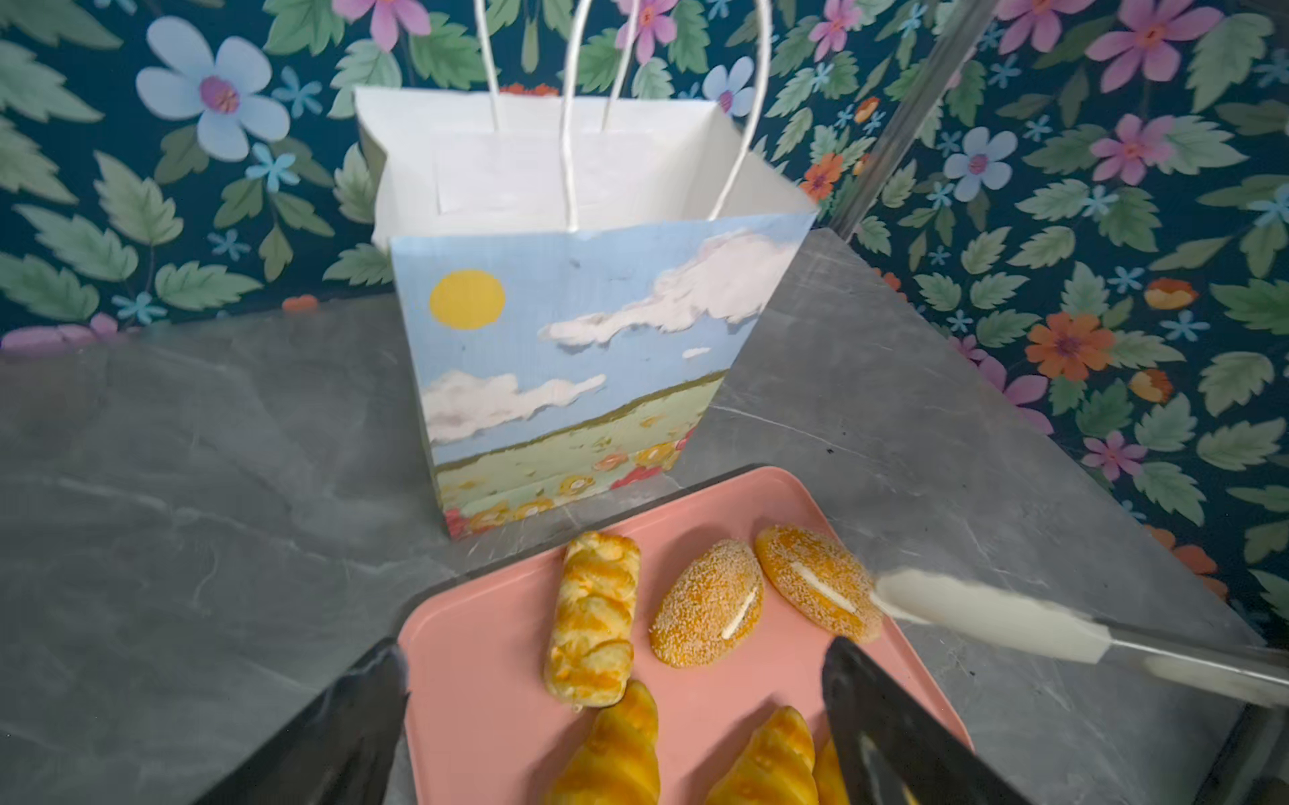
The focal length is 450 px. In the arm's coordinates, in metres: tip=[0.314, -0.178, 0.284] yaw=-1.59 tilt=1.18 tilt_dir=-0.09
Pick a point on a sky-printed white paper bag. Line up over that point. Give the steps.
Sky-printed white paper bag: at (548, 323)
Spot straight below the gripper: (535, 773)
Gap right in the picture ≈ -0.025 m (measured in the arm's xy plane; from this camera angle, the point appears right of the landing spot)
Gap up in the picture ≈ 0.146 m
Picture right, in the arm's axes = (cos(yaw), sin(yaw)) = (cos(-1.59), sin(-1.59)) = (-0.019, -1.000)
Picture up, in the arm's axes = (-sin(yaw), cos(yaw)) = (1.000, -0.019)
Move = gap right · picture right + gap up · picture up = -0.025 · (-0.019, -1.000) + 0.146 · (1.000, -0.019) = (0.146, 0.022) m
New position = tip + move = (0.314, -0.178) + (0.146, 0.022) = (0.460, -0.156) m
Length of the move = √(0.146² + 0.022²) = 0.148 m
Lined up already (within 0.02 m)? 0.148 ≥ 0.02, so no
